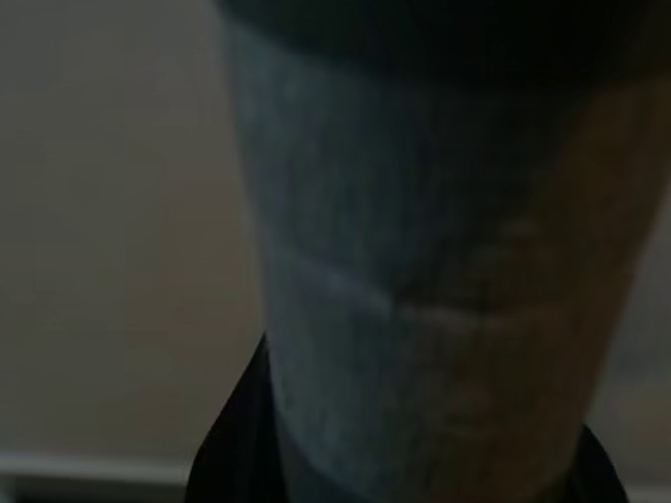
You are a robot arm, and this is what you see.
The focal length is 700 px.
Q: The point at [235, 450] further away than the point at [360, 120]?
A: Yep
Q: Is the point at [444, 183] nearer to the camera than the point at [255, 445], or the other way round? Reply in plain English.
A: Closer: the point at [444, 183]
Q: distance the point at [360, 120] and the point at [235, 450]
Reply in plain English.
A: About 4.0 cm apart.
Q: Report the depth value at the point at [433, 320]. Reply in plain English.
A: Close to 4.8 cm.
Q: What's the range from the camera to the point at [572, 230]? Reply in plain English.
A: Roughly 4.1 cm from the viewpoint.
